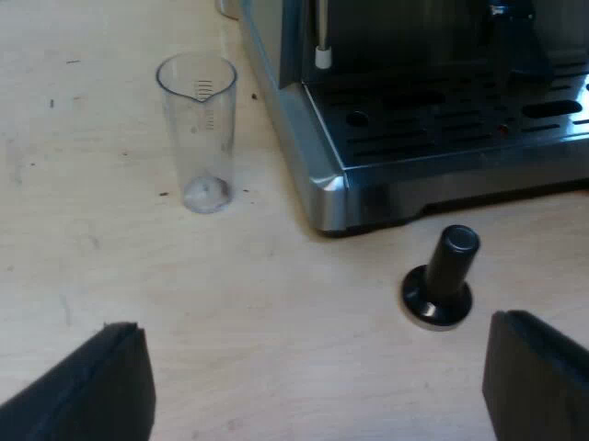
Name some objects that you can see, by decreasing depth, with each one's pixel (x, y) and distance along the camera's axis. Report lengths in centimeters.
- silver espresso machine: [383, 112], 44.9 cm
- clear plastic measuring cup: [199, 90], 39.4 cm
- black coffee tamper: [437, 293], 37.6 cm

